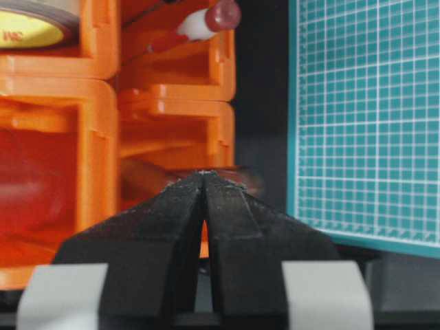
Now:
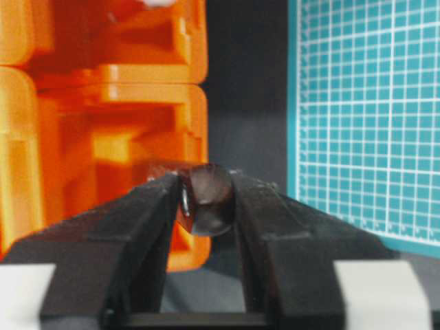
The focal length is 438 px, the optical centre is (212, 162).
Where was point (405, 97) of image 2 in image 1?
[389, 119]
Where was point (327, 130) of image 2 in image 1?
[323, 148]
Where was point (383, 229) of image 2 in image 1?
[372, 233]
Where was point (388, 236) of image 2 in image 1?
[376, 238]
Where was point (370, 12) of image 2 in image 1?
[359, 50]
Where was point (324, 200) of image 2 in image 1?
[320, 209]
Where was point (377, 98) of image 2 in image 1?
[366, 120]
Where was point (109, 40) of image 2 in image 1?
[140, 67]
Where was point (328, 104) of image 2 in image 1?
[324, 125]
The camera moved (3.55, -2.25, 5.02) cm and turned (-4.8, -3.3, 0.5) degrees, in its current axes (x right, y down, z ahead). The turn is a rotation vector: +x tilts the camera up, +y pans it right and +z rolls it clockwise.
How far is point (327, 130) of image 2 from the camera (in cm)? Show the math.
Same point in image 1: (323, 148)
Lens distortion: small
Without the rotation = (323, 148) rotated by (4.8, 3.3, -0.5) degrees = (351, 109)
Parallax in x = 351 - 327 = 24 px
Pixels from centre = 351 - 212 = 139 px
Depth = (focal length · move right - pixels from centre · move ahead) / parallax = (438 · 3.55 - 139 · 5.02) / 24 = (1554.9 - 697.78) / 24 = 857.12 / 24 = 35.7 cm
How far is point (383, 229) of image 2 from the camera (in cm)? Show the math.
Same point in image 1: (372, 233)
Lens distortion: small
Without the rotation = (372, 233) rotated by (4.8, 3.3, -0.5) degrees = (400, 195)
Parallax in y = 195 - 229 = -34 px
Pixels from centre = 195 - 162 = 33 px
Depth = (focal length · move down - pixels from centre · move ahead) / parallax = (438 · (-2.25) - 33 · 5.02) / (-34) = (-985.5 - 165.66) / (-34) = -1151.16 / (-34) = 33.9 cm
